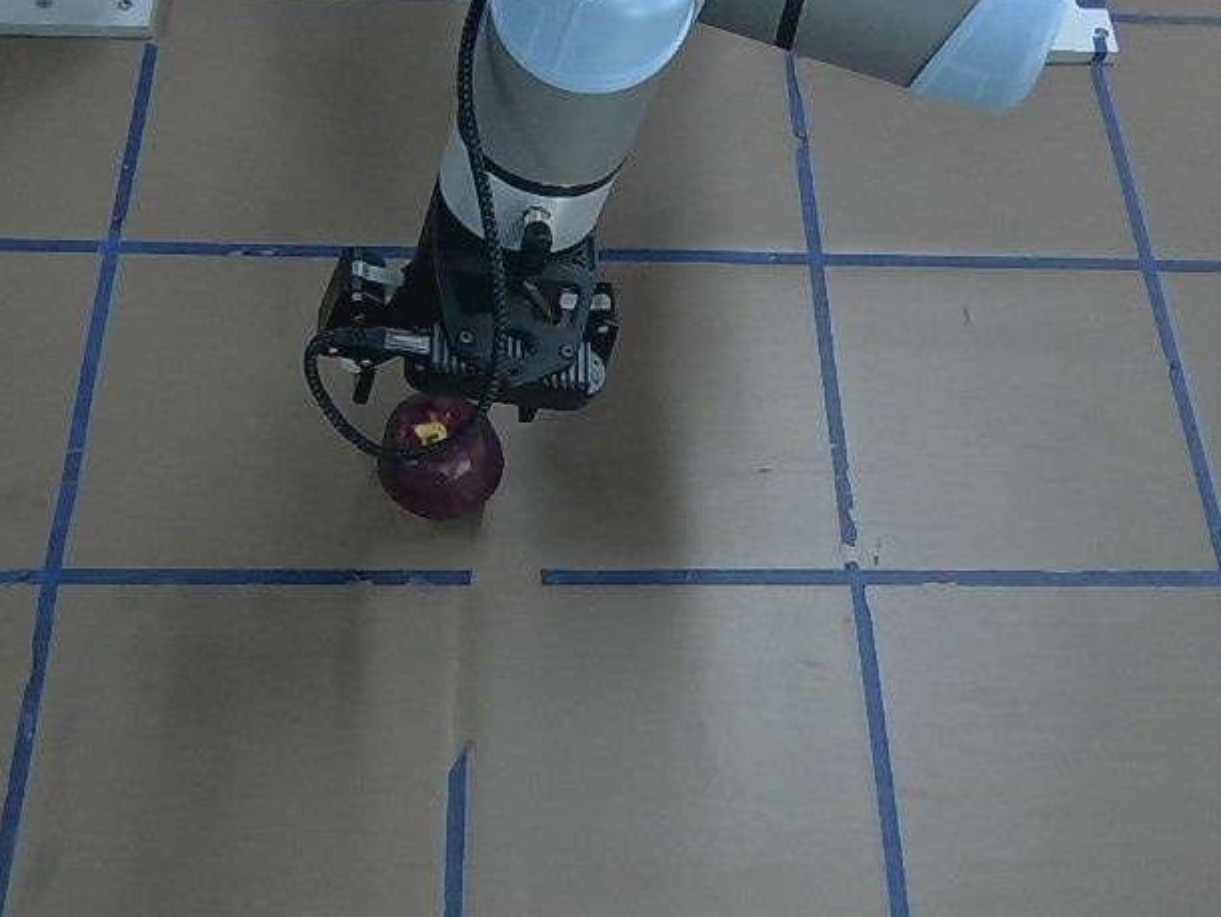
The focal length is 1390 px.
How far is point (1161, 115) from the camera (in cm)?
106.1
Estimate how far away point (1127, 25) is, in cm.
110.5
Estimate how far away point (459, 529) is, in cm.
86.5
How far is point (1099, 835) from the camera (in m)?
0.796
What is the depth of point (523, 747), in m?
0.803
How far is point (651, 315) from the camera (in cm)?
95.1
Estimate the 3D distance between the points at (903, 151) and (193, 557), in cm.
58.2
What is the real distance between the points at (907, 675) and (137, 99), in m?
0.678
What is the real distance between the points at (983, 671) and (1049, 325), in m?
0.261
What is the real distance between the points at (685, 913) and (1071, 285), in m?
0.510
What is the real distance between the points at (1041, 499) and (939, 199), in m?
0.240
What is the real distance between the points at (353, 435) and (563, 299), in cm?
28.5
